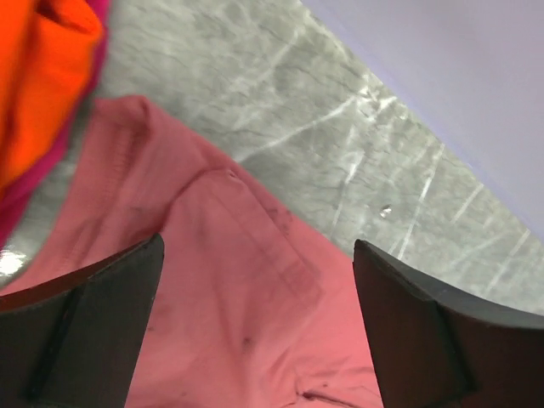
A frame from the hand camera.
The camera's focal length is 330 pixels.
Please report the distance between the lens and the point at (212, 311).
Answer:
9.9 in.
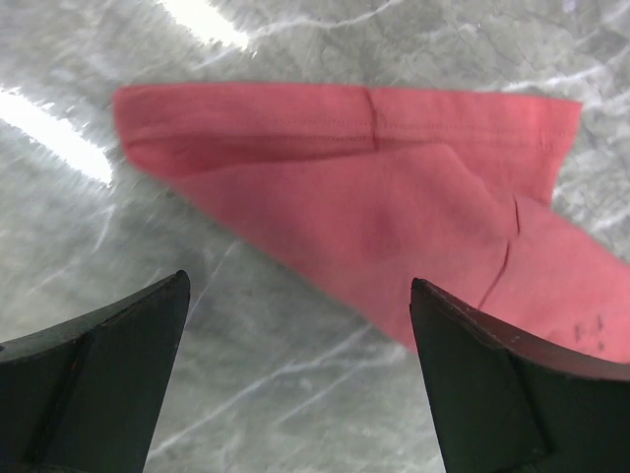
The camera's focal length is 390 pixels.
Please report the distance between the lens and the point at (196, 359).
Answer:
7.2 in.
